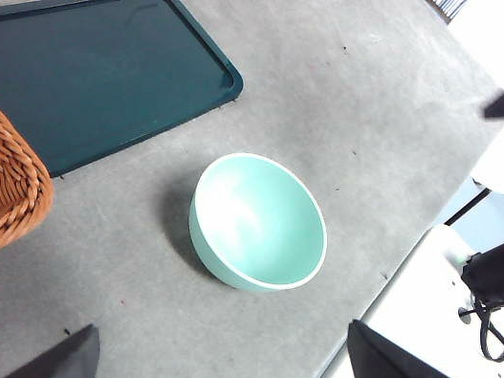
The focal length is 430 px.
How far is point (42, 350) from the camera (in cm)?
28.2
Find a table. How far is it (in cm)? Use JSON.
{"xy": [370, 114], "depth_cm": 58.5}
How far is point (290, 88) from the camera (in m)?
0.531
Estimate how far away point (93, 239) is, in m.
0.331
